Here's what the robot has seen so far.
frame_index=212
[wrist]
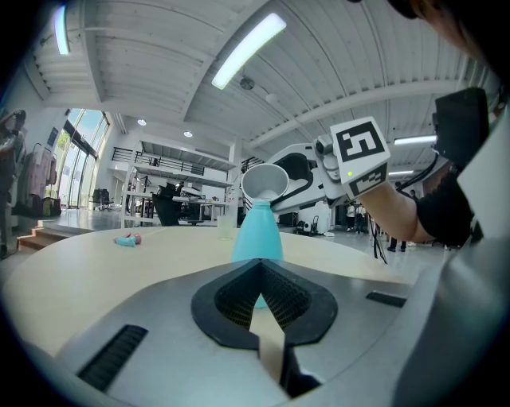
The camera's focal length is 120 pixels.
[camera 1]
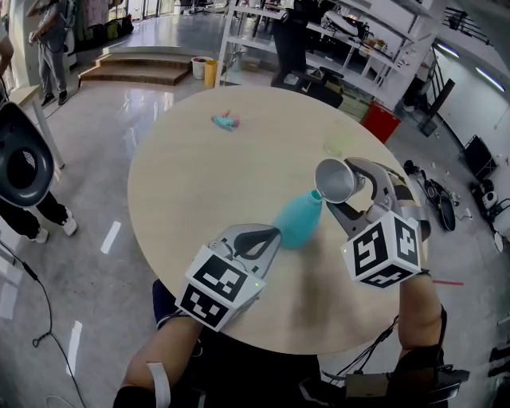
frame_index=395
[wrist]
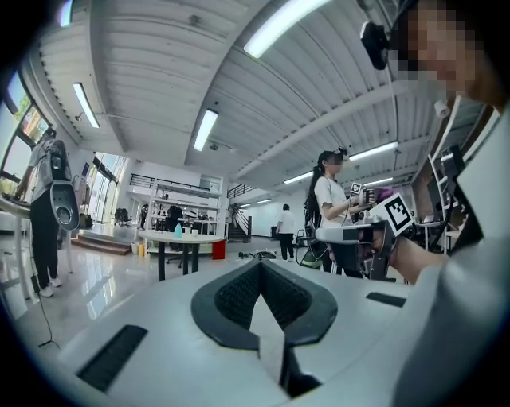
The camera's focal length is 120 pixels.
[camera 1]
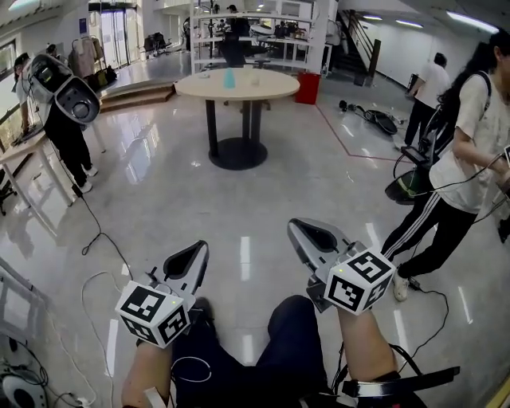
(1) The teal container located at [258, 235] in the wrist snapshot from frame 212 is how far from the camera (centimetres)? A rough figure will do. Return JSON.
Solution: {"estimate_cm": 15}
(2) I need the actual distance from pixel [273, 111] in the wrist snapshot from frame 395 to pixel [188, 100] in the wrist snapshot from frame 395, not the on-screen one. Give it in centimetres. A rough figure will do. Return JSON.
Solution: {"estimate_cm": 154}
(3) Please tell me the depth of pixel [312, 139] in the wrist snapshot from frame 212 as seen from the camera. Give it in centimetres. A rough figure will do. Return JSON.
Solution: {"estimate_cm": 269}
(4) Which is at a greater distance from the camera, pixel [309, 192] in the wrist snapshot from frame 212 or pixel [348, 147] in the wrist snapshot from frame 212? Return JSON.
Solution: {"estimate": "pixel [309, 192] in the wrist snapshot from frame 212"}
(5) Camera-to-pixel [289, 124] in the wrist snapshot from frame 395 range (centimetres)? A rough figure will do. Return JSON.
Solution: {"estimate_cm": 218}
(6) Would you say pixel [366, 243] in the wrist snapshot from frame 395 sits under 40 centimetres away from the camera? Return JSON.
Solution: {"estimate": true}
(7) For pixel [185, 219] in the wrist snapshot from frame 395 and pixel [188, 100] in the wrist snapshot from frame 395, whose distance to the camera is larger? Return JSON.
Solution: {"estimate": "pixel [185, 219] in the wrist snapshot from frame 395"}
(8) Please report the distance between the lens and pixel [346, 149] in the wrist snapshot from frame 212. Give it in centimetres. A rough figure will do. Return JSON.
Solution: {"estimate_cm": 12}
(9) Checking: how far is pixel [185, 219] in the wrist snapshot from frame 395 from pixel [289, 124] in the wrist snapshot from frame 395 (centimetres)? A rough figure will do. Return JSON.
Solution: {"estimate_cm": 334}
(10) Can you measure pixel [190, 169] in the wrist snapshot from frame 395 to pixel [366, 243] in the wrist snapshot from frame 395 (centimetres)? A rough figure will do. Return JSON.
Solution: {"estimate_cm": 444}
